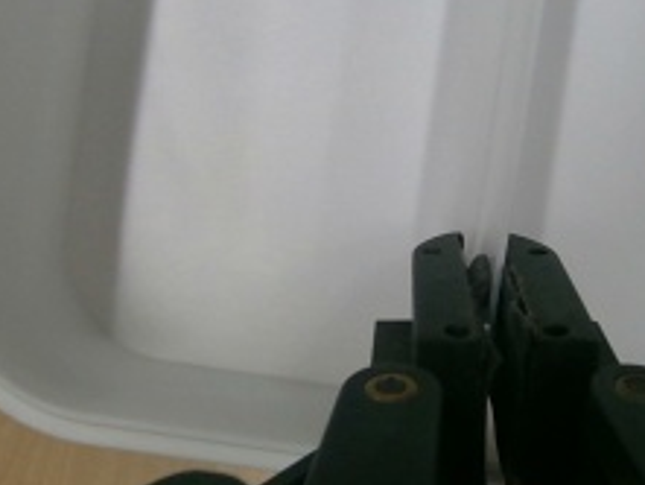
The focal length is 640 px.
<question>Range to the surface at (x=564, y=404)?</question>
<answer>~7.7 centimetres.</answer>
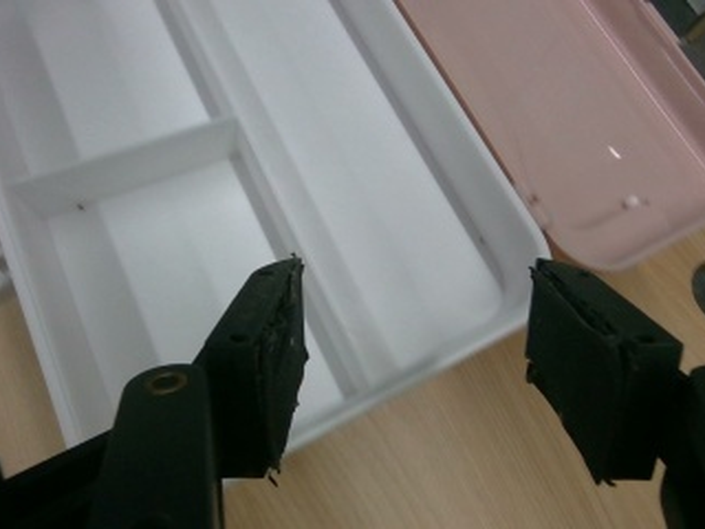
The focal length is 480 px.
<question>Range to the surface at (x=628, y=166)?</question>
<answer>~24.3 centimetres.</answer>
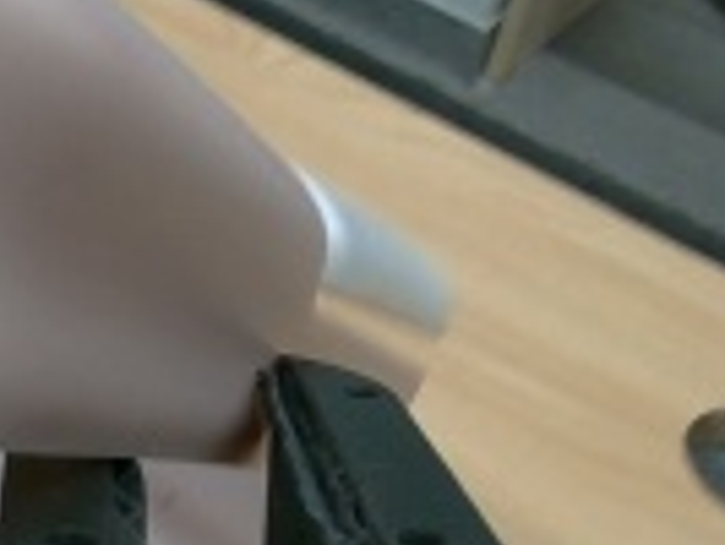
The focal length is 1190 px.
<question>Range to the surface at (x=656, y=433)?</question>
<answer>~40.3 centimetres.</answer>
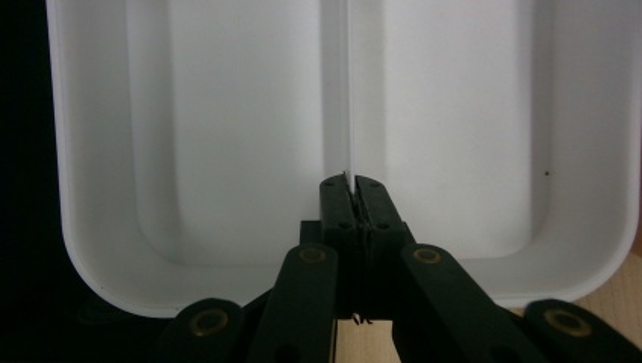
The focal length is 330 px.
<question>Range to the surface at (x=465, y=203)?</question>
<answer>~13.6 centimetres.</answer>
